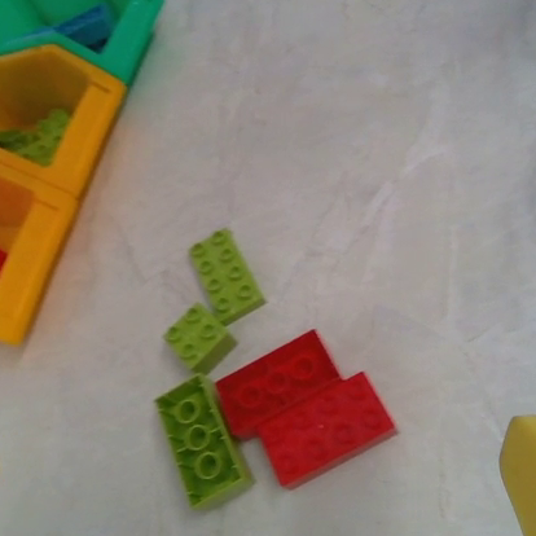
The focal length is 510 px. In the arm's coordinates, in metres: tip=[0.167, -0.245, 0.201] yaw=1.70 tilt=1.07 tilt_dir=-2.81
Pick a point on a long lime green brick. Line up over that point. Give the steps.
Long lime green brick: pixel (203, 442)
Spot straight below the gripper: (382, 530)
Offset right in the image ≈ -0.087 m
Offset up in the image ≈ 0.045 m
Image right, in the arm's axes = (cos(yaw), sin(yaw)) = (cos(1.70), sin(1.70)) = (-0.129, 0.992)
Image up, in the arm's axes = (-sin(yaw), cos(yaw)) = (-0.992, -0.129)
Move = offset right × image right + offset up × image up = -0.087 × (-0.129, 0.992) + 0.045 × (-0.992, -0.129) = (-0.033, -0.092) m
Goal = tip + move = (0.167, -0.245) + (-0.033, -0.092) = (0.134, -0.337) m
Distance to move = √((-0.033)² + (-0.092)²) = 0.098 m
Lined up before the move (within 0.02 m)? 0.098 ≥ 0.02, so no
